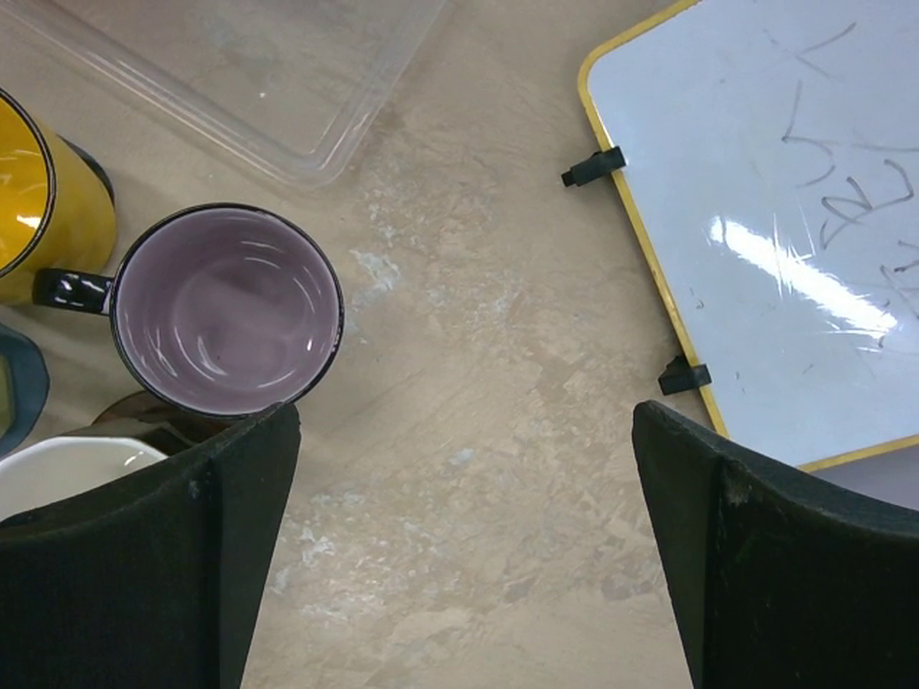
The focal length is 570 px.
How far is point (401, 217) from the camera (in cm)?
34.1
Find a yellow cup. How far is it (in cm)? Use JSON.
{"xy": [55, 190], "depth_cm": 21.5}
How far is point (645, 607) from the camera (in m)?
0.391
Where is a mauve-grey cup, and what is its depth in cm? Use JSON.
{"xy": [227, 312], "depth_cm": 30.7}
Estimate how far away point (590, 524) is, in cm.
37.8
